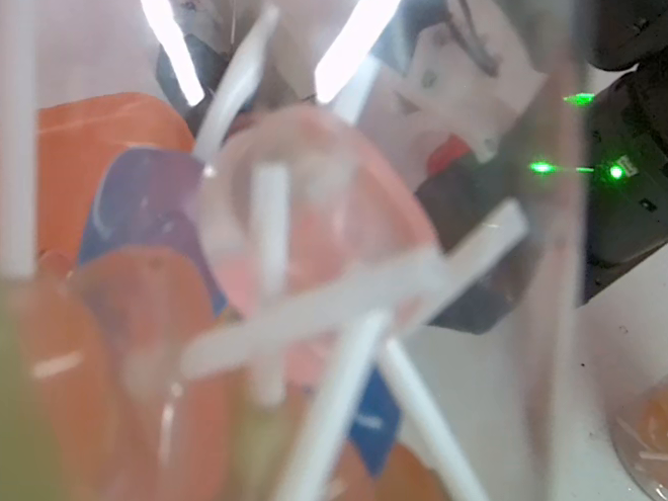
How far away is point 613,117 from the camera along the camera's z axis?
0.28m

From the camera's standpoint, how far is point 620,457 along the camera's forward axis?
0.39m

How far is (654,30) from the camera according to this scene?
238 mm

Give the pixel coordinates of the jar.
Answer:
(251, 73)

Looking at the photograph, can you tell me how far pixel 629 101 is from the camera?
0.27 m
